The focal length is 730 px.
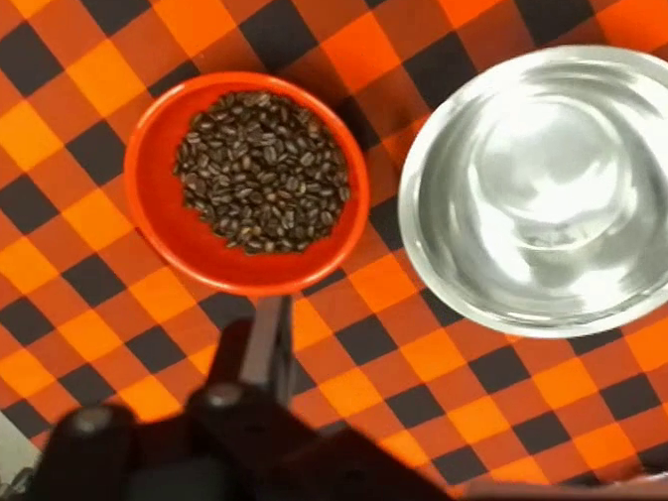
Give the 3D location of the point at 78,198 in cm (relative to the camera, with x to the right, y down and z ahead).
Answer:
(-19.4, -3.9, 55.9)

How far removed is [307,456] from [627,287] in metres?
0.431

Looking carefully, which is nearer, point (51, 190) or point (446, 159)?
point (446, 159)

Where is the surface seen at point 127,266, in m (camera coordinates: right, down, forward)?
(-0.164, 0.013, 0.586)

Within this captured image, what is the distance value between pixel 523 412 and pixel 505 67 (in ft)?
1.100

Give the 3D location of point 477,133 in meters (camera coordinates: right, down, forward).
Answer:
(0.095, -0.077, 0.475)

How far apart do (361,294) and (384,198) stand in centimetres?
8.8

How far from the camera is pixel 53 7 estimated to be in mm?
487

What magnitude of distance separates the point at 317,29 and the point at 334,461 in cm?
41.9

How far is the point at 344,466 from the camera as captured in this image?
3.64 inches

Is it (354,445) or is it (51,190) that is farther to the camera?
(51,190)

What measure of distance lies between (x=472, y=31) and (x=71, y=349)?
0.425m

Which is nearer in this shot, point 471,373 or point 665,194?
point 665,194

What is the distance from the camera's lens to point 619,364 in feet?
1.929

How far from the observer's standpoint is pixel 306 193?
498mm

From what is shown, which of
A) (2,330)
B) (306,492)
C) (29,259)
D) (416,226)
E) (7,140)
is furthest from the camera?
(2,330)

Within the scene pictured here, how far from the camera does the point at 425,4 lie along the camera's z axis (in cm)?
46.1

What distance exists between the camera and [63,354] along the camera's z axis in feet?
2.103

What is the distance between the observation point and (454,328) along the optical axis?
1.928ft

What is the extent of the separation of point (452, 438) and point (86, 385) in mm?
329

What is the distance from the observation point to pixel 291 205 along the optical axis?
1.649ft

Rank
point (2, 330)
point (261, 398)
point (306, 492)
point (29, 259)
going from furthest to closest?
1. point (2, 330)
2. point (29, 259)
3. point (261, 398)
4. point (306, 492)

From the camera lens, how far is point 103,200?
1.830 ft
